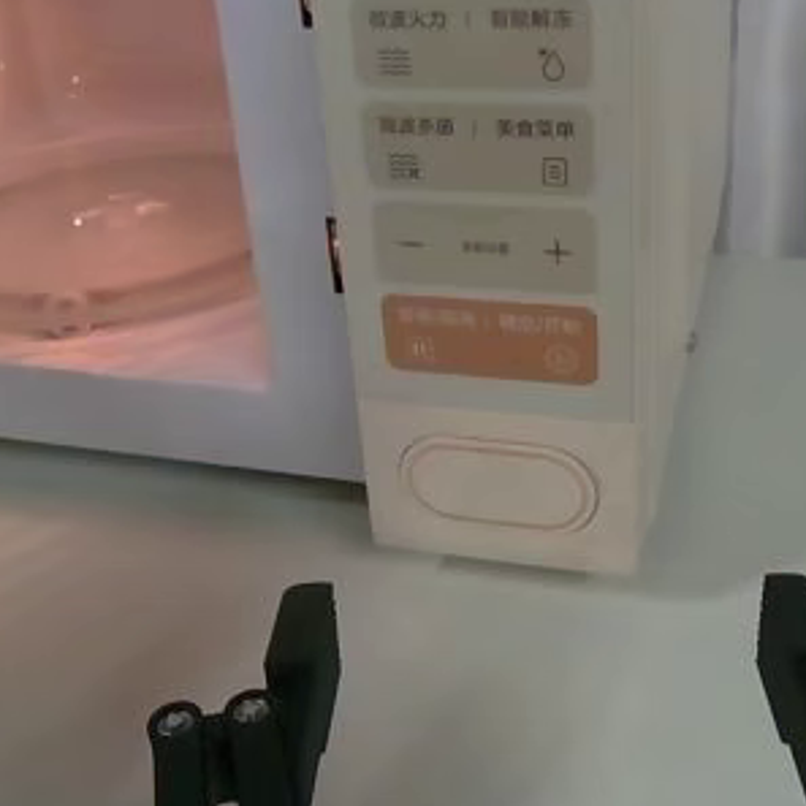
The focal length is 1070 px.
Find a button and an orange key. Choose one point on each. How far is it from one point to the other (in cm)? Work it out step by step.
Button: at (500, 484), depth ~ 30.5 cm
Orange key: at (492, 340), depth ~ 28.5 cm
Difference in the image plane ~ 4.3 cm
Depth difference = 30.5 - 28.5 = 2.0 cm
Distance = sqrt(difference in the image plane**2 + depth difference**2) = sqrt(4.3**2 + 2.0**2) = 4.7 cm
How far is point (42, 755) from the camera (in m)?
0.275
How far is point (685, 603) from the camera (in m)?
0.317
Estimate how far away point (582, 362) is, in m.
0.282
